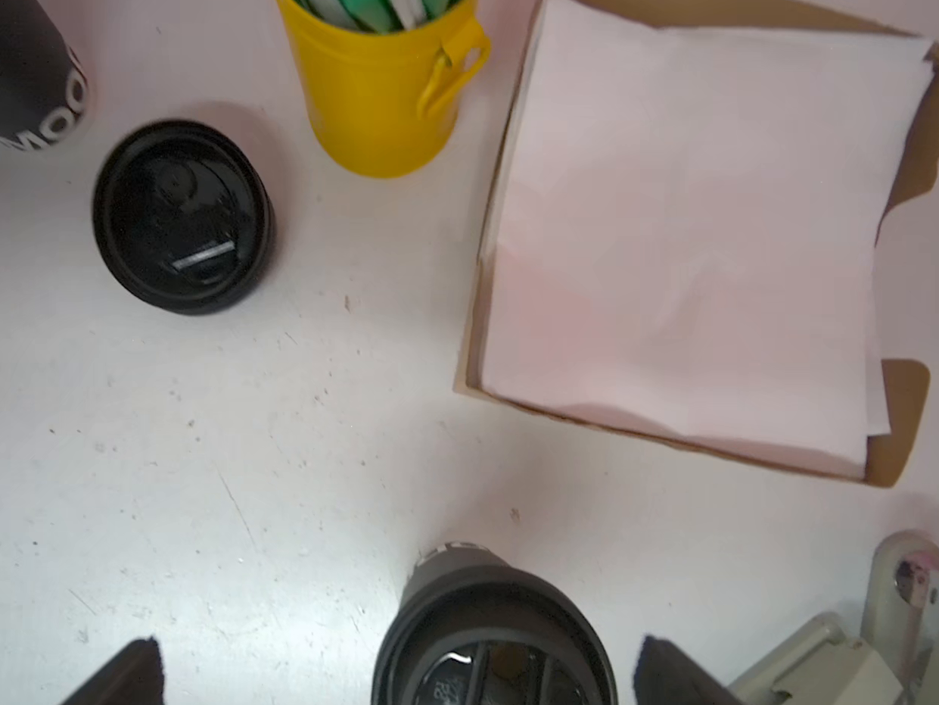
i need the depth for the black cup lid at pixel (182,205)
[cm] 28.3 cm
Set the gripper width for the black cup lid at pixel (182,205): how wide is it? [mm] 93 mm
